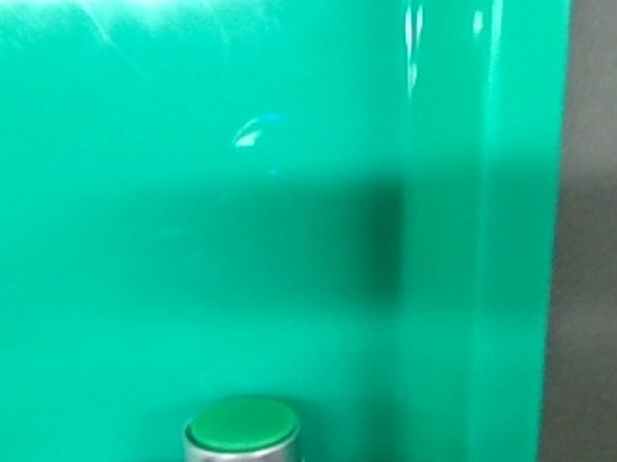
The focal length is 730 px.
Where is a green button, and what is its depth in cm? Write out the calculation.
Location: (240, 425)
Edges: (189, 425), (298, 425)
Size in pixels = 298 − 189 = 109 px
Actual size ≈ 2.5 cm
Distance from the camera = focal length × actual size / size in pixels = 730 × 2.5 / 109 = 16.7 cm
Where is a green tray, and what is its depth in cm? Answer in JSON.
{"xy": [81, 141], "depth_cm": 16.2}
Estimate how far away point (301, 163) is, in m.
0.16
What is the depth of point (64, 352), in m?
0.18
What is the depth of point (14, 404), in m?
0.18
